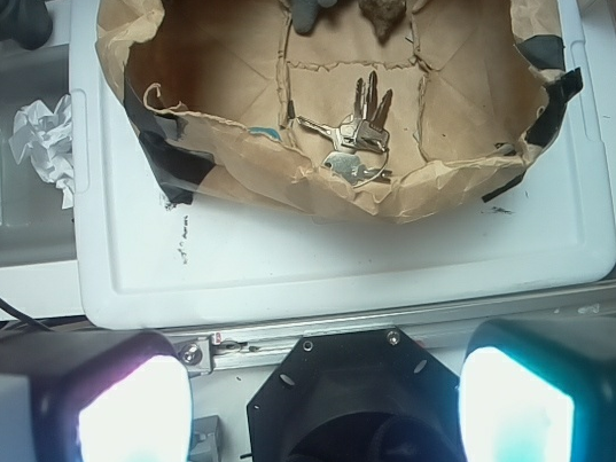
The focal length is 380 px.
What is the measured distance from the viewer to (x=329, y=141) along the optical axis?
28.6 cm

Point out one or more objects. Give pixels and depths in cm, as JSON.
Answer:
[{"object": "white tray", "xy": [340, 256], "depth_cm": 28.3}, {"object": "keys", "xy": [357, 139], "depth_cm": 28.1}]

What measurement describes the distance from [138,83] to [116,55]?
0.64 inches

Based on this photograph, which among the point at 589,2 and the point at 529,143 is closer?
the point at 529,143

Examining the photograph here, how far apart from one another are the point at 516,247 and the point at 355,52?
0.194m

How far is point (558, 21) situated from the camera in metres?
0.176

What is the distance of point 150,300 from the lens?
285 mm

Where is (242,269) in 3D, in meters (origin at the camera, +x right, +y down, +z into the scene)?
(-0.049, 0.029, 0.284)

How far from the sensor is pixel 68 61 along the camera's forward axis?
0.988ft

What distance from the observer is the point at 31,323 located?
29.1 cm

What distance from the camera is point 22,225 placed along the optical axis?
299 mm

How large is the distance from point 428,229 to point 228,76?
19.2cm

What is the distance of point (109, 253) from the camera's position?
28.7 cm

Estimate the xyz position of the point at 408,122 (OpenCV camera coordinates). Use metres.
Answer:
(0.077, -0.083, 0.286)

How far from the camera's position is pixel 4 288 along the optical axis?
0.967 feet

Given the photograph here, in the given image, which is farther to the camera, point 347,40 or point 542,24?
point 347,40

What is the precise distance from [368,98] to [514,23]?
0.396 ft

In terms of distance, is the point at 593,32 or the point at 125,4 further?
the point at 593,32
